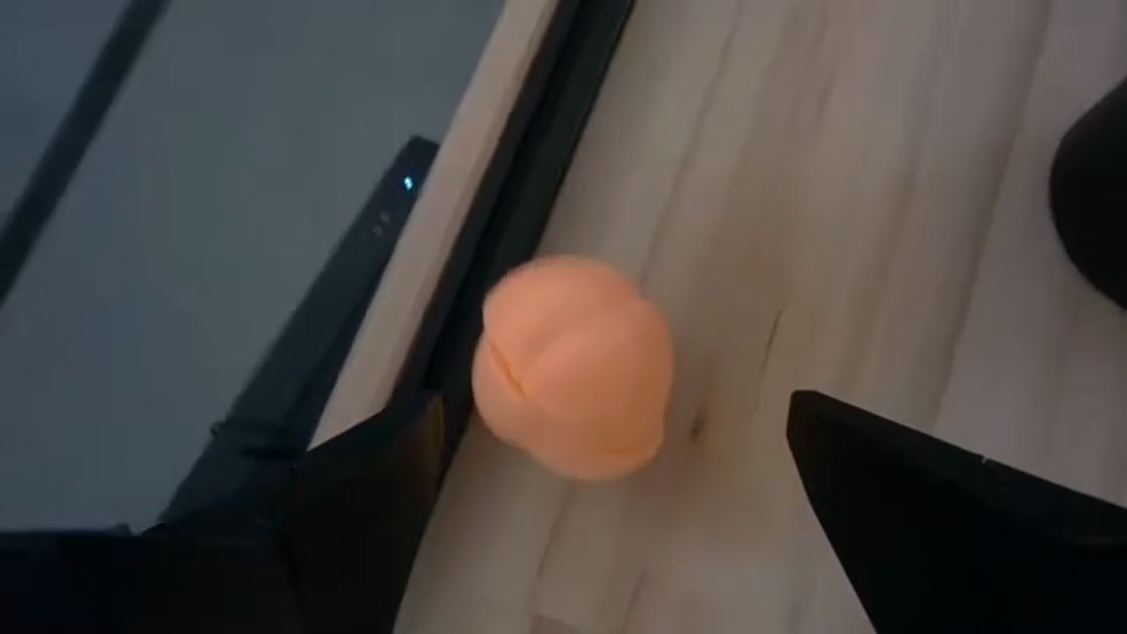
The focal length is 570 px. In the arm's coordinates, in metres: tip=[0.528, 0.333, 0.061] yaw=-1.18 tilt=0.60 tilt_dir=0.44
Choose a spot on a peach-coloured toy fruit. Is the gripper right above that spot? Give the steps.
Peach-coloured toy fruit: at (573, 360)
Where the gripper would land: (615, 428)
Gap right in the picture: about -0.009 m
Gap up in the picture: about 0.015 m
Picture right, in the arm's axes = (cos(yaw), sin(yaw)) = (cos(-1.18), sin(-1.18)) = (0.381, -0.925)
Picture up, in the arm's axes = (-sin(yaw), cos(yaw)) = (0.925, 0.381)
Move = gap right * picture right + gap up * picture up = -0.009 * (0.381, -0.925) + 0.015 * (0.925, 0.381) = (0.010, 0.014) m
New position = tip + move = (0.528, 0.333) + (0.010, 0.014) = (0.538, 0.347) m
Length of the move = sqrt(0.010^2 + 0.014^2) = 0.017 m
Lined up (within 0.02 m)? 0.017 < 0.02, so yes
